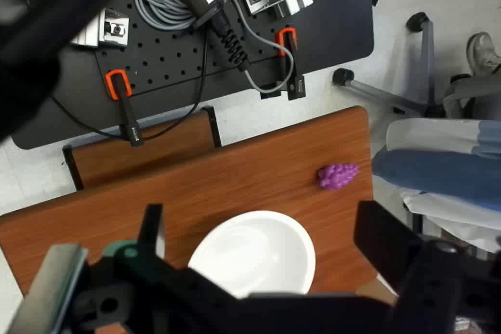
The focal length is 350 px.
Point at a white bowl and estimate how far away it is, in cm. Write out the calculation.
Pixel: (254, 255)
Edges: (191, 258), (314, 250)
Apparent span = √((314 - 191)² + (258 - 250)²) = 123 px
Real span ≈ 19.4 cm
Distance from the camera = focal length · real span / apparent span = 350 · 19.4 / 123 = 55.2 cm
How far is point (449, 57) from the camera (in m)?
1.636
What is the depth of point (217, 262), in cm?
58.6
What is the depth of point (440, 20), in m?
1.566
